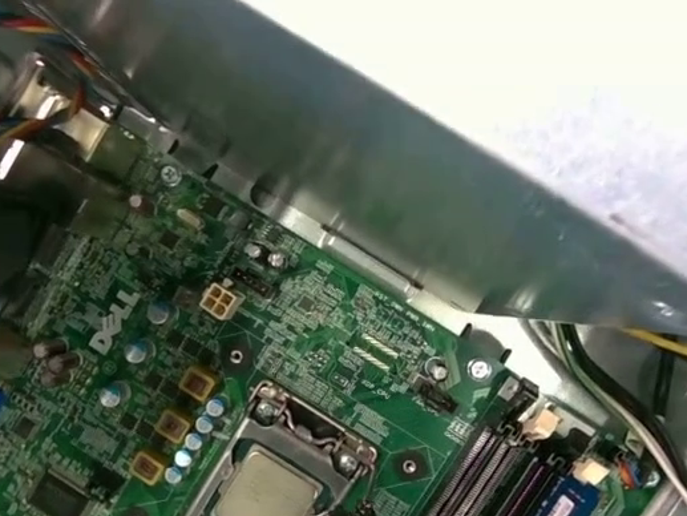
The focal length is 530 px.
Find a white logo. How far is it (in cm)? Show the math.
Position in the image: (112, 322)
Edges: (96, 350), (129, 294)
Span in pixels = √((129 - 96)² + (350 - 294)²) = 65 px
Real span ≈ 2.5 cm
Depth = focal length × real span / span in pixels = 530 × 2.5 / 65 = 20.4 cm
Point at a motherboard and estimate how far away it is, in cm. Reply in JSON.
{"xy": [218, 385], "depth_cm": 19.4}
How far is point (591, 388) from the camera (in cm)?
18.3
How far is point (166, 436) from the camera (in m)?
0.19
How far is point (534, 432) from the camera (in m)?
0.18
